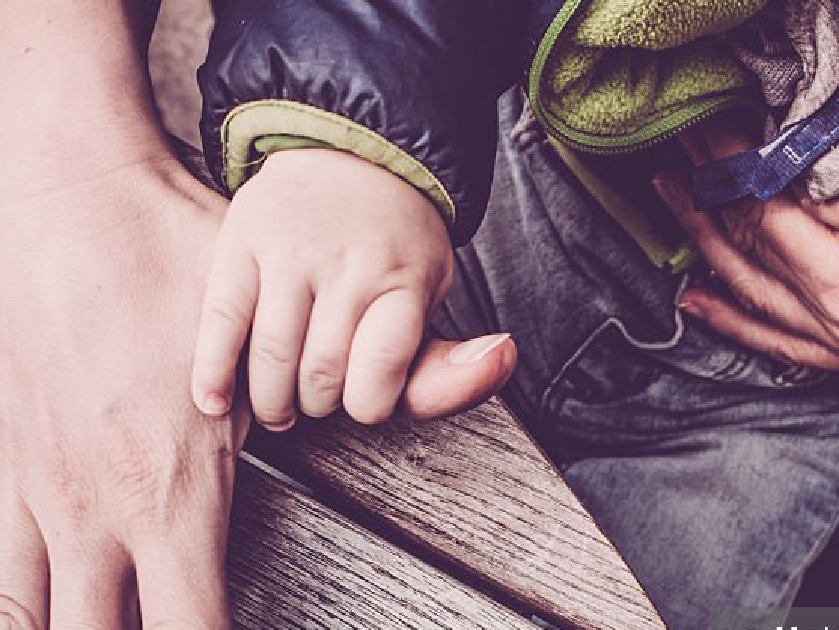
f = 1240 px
### From where this photo was taken, how far away is the green trim cuff at (323, 133)? Round it.
0.31 meters

